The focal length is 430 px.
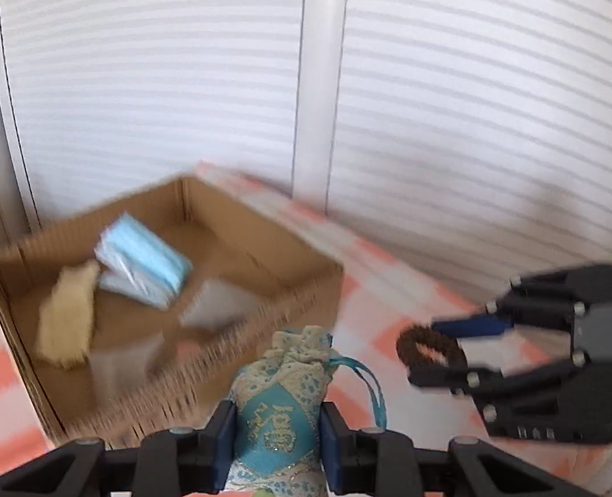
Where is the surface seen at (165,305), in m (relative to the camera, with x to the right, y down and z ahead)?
(-0.129, 0.051, 0.378)

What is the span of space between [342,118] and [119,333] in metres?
0.366

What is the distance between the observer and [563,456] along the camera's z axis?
0.944ft

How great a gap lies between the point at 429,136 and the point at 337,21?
6.93 inches

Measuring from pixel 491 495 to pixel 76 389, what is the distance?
32.4cm

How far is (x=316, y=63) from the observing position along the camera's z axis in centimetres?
49.4

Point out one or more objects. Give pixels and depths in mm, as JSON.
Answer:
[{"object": "scrunchie", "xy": [425, 352], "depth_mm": 269}, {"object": "cardboard box", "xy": [192, 372], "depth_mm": 260}]

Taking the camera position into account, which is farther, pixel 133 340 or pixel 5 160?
pixel 5 160

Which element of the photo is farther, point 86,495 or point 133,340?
point 133,340

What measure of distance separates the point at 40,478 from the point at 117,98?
29.05 inches

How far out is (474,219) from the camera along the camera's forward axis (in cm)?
52.7

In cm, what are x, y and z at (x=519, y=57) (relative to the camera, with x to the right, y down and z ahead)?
(23.8, -22.0, 40.2)

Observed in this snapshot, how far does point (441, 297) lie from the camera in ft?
1.447

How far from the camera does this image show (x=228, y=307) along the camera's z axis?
36.3 cm

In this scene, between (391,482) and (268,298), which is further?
(268,298)

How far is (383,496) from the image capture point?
68 millimetres

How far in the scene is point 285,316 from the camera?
31.2 centimetres

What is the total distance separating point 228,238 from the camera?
1.531 feet
